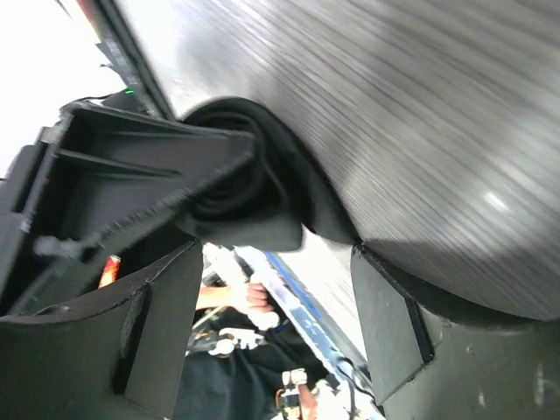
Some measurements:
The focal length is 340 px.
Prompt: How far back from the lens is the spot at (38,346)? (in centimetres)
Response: 5.1

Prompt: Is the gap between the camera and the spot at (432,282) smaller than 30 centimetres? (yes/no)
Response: yes

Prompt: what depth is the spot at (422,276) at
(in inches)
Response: 4.7

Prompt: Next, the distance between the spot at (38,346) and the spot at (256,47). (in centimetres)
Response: 10.6

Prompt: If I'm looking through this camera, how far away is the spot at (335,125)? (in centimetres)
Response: 10.6

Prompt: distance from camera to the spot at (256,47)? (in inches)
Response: 4.7

